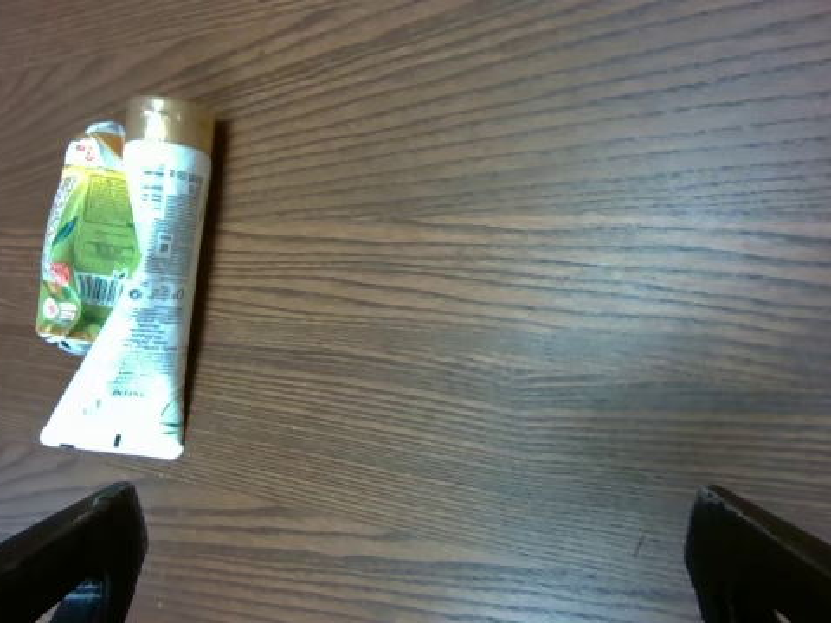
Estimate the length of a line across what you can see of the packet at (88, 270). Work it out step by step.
True size: about 14.3 cm
Opposite edges: (77, 354), (110, 121)
Size in pixels = sqrt((110 - 77)^2 + (354 - 121)^2) = 235 px
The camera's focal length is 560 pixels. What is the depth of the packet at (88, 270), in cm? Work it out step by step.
Depth = focal length * true size / size in pixels = 560 * 14.3 / 235 = 34.1 cm
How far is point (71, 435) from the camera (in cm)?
31.9
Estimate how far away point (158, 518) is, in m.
0.361
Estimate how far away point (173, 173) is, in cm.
30.7
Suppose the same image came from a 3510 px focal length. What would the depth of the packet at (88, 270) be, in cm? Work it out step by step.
Depth = focal length * true size / size in pixels = 3510 * 14.3 / 235 = 213.6 cm
